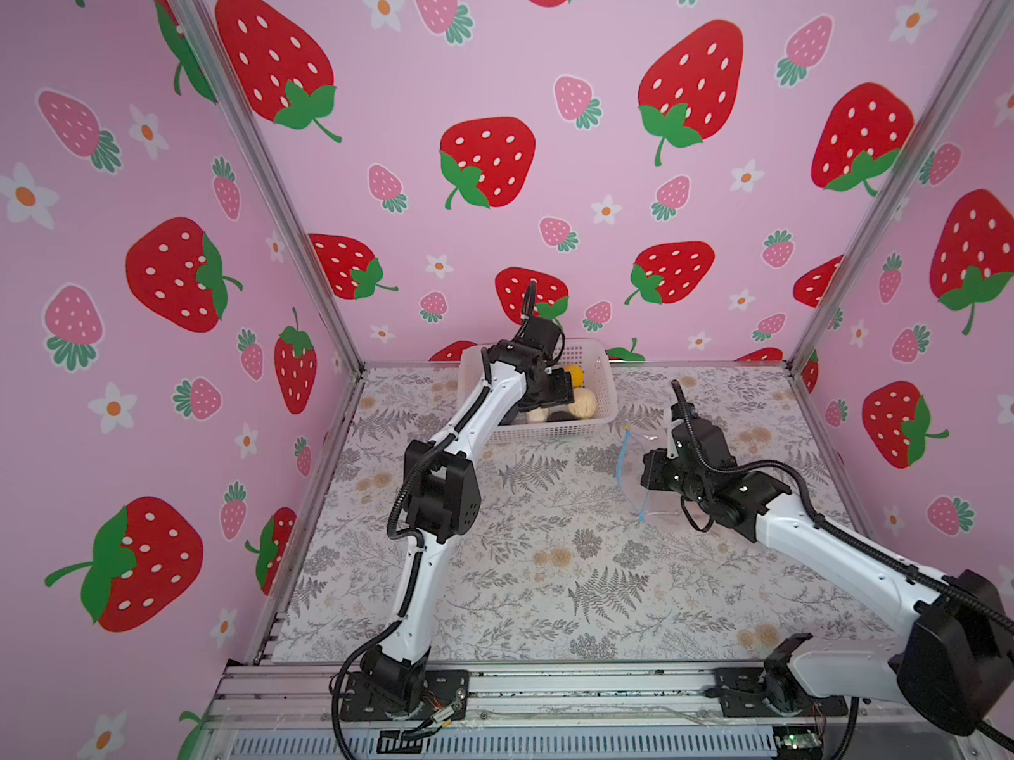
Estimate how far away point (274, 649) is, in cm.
80.8
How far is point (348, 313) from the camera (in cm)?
114.1
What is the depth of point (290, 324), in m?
0.99
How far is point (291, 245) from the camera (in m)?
0.97
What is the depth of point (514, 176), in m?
0.91
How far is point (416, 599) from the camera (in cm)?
64.1
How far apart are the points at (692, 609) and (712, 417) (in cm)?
47.0
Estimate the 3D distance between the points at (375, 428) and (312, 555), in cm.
32.0
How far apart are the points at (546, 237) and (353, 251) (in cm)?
42.8
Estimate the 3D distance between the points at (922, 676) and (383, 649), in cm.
63.3
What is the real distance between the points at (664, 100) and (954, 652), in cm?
86.5
